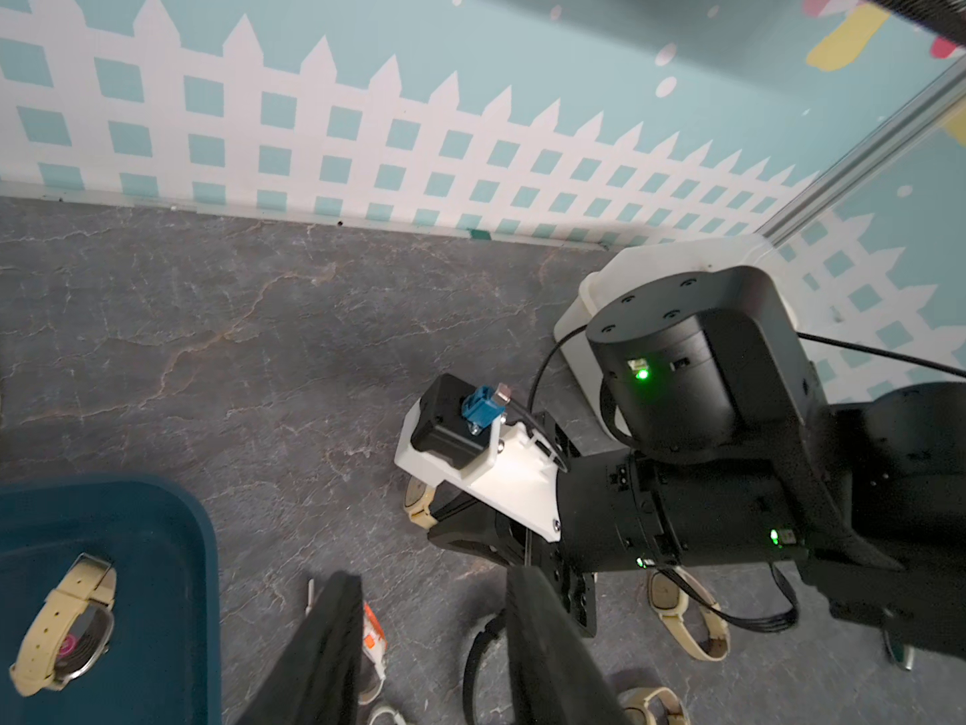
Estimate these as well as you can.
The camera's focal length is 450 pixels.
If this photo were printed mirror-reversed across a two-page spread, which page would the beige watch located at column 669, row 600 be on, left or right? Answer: Left.
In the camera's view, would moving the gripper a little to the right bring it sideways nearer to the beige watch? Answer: Yes.
